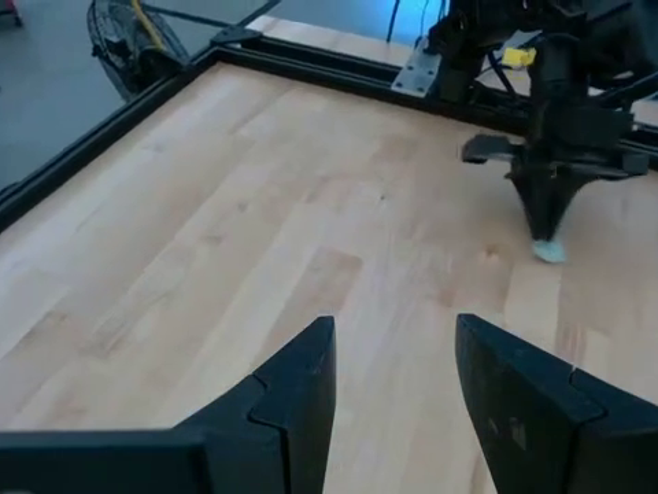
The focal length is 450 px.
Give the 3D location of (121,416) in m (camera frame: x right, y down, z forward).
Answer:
(-0.156, 0.128, 0.339)

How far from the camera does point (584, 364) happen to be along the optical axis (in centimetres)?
36.6

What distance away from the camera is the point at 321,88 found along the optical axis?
2.146ft

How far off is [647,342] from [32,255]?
583mm

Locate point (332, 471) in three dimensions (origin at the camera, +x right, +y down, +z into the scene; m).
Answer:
(0.003, 0.159, 0.313)

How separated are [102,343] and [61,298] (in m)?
0.069

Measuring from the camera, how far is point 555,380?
0.068 meters

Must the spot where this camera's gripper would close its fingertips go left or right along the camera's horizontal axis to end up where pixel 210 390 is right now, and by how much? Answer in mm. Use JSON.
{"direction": "left", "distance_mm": 109}

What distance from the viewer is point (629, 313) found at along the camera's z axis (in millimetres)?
399

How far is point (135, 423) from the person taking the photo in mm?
336

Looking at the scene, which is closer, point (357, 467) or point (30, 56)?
point (357, 467)

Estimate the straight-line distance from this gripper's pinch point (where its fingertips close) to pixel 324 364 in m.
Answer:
0.031

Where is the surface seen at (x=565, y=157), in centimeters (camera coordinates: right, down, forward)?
(22.0, -8.4, 40.1)

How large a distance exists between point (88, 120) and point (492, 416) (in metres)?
2.457

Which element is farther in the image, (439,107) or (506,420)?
(439,107)

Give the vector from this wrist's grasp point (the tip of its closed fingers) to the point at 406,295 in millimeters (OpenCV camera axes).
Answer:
(57, 26, 305)

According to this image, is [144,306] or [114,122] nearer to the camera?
[144,306]

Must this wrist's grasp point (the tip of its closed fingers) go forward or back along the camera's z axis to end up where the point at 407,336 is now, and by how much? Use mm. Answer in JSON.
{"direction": "forward", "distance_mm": 276}

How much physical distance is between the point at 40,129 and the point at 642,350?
2.438 metres

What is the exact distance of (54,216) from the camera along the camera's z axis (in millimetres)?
479

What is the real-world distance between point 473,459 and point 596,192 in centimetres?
36.2

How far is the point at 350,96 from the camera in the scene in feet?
2.103

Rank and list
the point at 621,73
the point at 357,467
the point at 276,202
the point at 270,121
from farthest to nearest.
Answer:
the point at 270,121 > the point at 276,202 > the point at 621,73 > the point at 357,467

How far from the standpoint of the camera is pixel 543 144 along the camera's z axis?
41.5cm

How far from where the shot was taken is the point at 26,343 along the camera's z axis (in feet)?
1.245

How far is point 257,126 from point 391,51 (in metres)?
0.286

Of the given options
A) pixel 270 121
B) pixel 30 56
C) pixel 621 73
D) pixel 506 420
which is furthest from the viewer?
pixel 30 56
